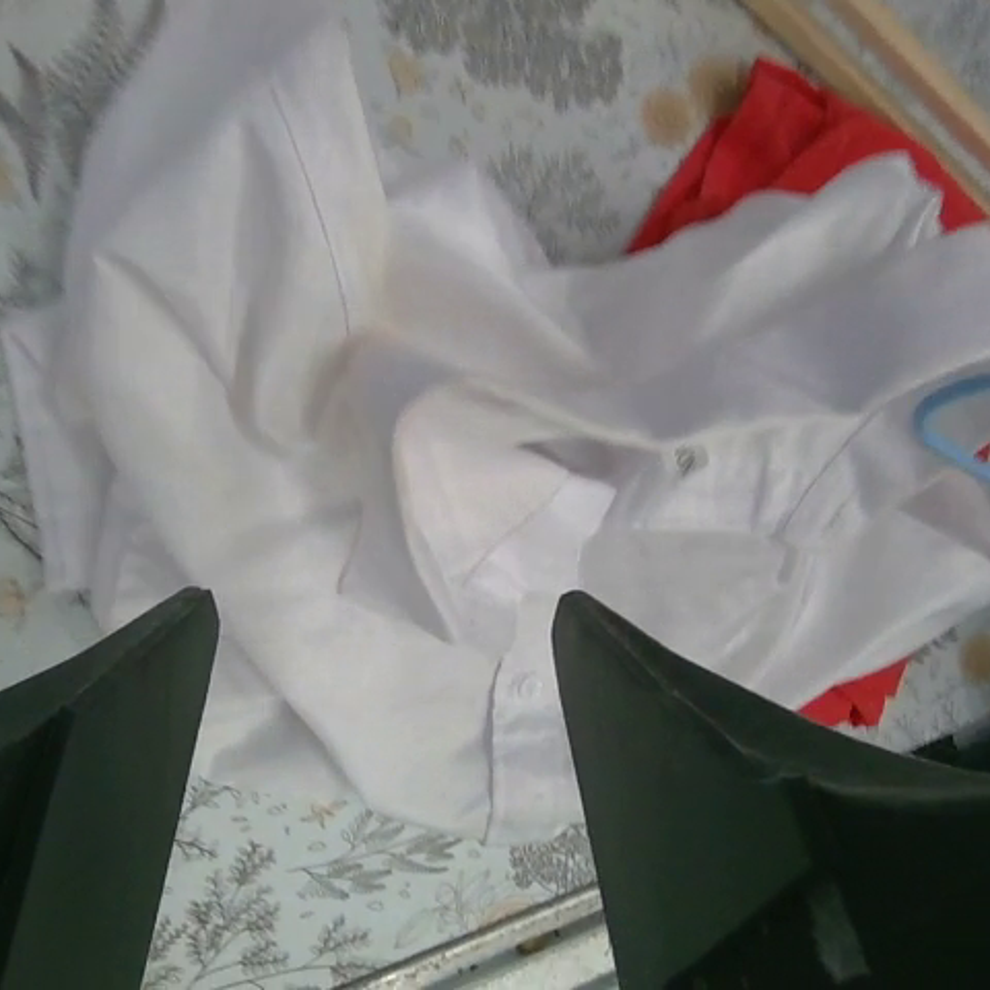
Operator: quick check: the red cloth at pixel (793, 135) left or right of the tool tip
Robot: Right, judging by the image.
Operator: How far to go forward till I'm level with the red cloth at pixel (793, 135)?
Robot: About 0.323 metres along the axis.
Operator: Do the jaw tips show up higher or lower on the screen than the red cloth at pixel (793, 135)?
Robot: The jaw tips are lower in the 2D image.
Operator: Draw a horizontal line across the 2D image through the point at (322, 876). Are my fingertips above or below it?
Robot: The fingertips appear above the point at (322, 876) in the 2D image.
